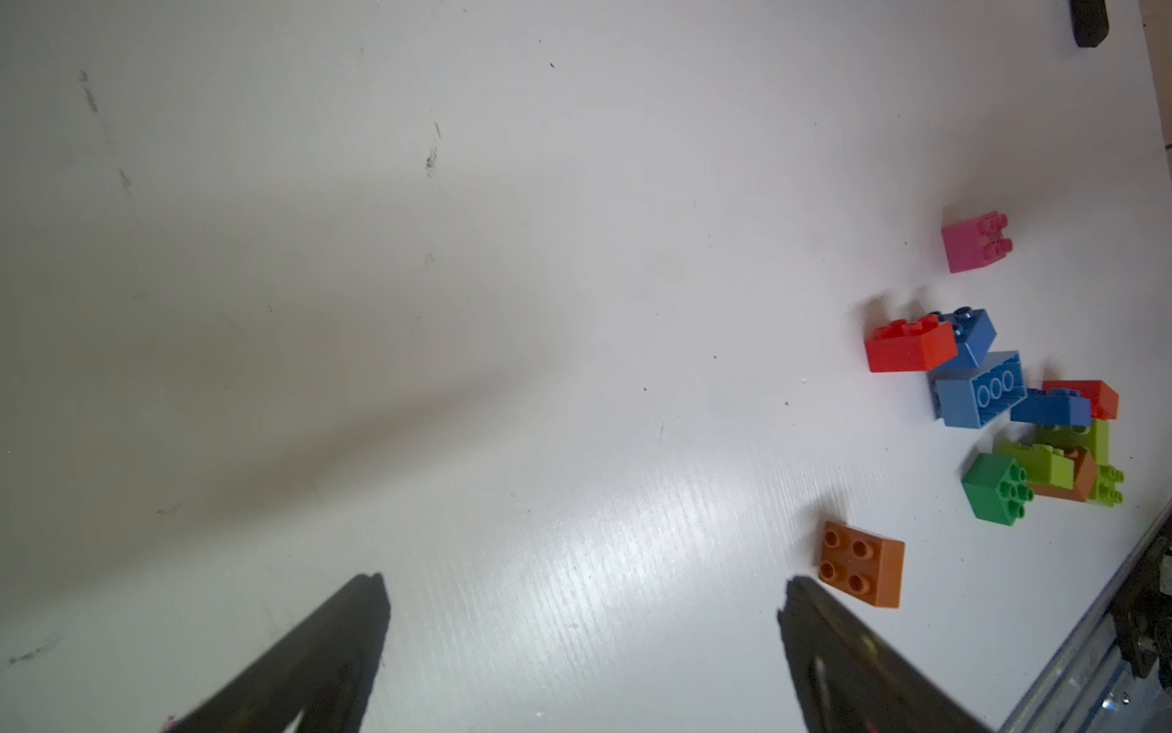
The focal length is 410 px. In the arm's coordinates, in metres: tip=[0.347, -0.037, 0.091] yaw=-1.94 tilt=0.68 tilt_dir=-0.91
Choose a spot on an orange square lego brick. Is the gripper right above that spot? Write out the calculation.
Orange square lego brick: pixel (860, 566)
Spot straight below the gripper: (511, 516)
Gap right in the picture ≈ 0.187 m
Gap up in the picture ≈ -0.039 m
Picture right, in the arm's axes = (cos(yaw), sin(yaw)) = (cos(-1.94), sin(-1.94)) = (-0.361, -0.933)
Picture up, in the arm's axes = (-sin(yaw), cos(yaw)) = (0.933, -0.361)
Move = gap right × picture right + gap up × picture up = 0.187 × (-0.361, -0.933) + (-0.039) × (0.933, -0.361) = (-0.104, -0.160) m
Goal = tip + move = (0.347, -0.037) + (-0.104, -0.160) = (0.243, -0.197) m
Distance to move = √((-0.104)² + (-0.160)²) = 0.191 m
Lined up (within 0.02 m)? 0.191 ≥ 0.02, so no
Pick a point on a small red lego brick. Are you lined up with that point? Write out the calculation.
Small red lego brick: pixel (905, 347)
Spot straight below the gripper: (511, 516)
Gap right in the picture ≈ 0.222 m
Gap up in the picture ≈ 0.073 m
Picture right, in the arm's axes = (cos(yaw), sin(yaw)) = (cos(-1.94), sin(-1.94)) = (-0.361, -0.933)
Picture up, in the arm's axes = (-sin(yaw), cos(yaw)) = (0.933, -0.361)
Move = gap right × picture right + gap up × picture up = 0.222 × (-0.361, -0.933) + 0.073 × (0.933, -0.361) = (-0.012, -0.233) m
Goal = tip + move = (0.347, -0.037) + (-0.012, -0.233) = (0.335, -0.270) m
Distance to move = √((-0.012)² + (-0.233)²) = 0.233 m
Lined up (within 0.02 m)? 0.233 ≥ 0.02, so no
